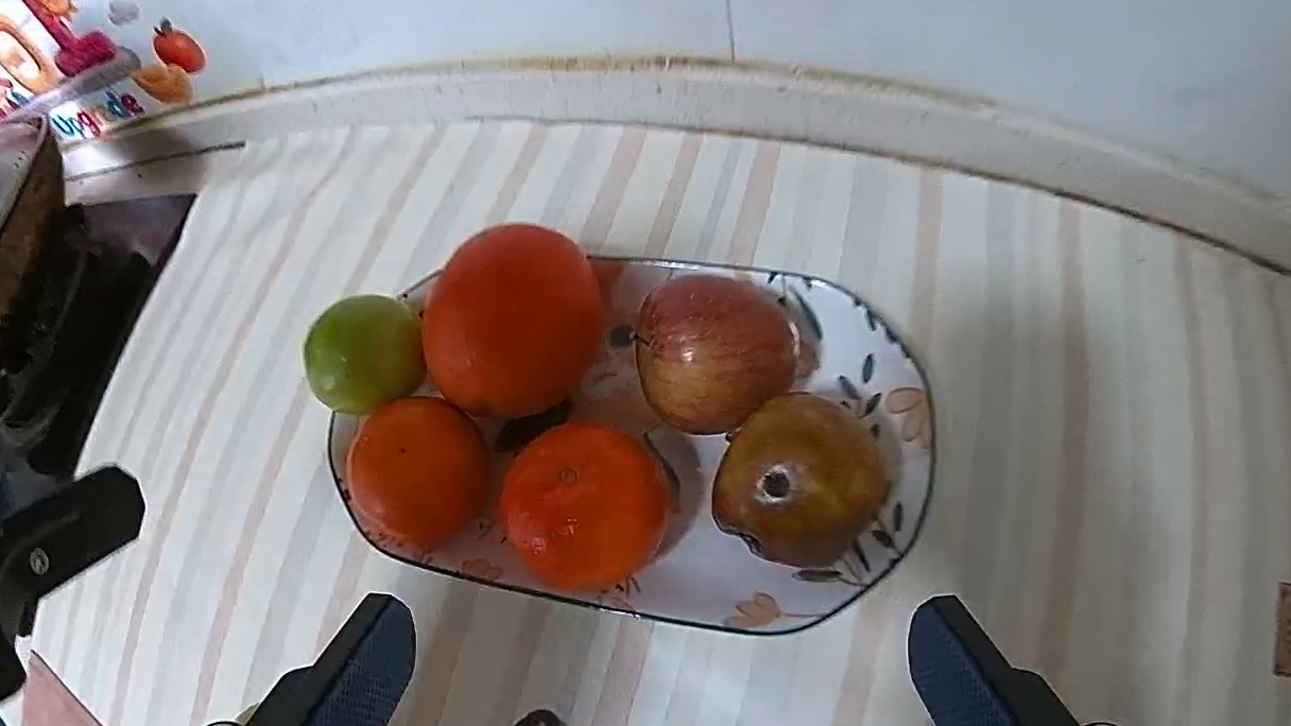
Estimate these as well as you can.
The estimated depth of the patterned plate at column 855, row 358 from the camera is 11.0 inches.
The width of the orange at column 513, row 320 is 3.0 inches.
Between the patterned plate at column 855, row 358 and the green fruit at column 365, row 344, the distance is 8.4 inches.
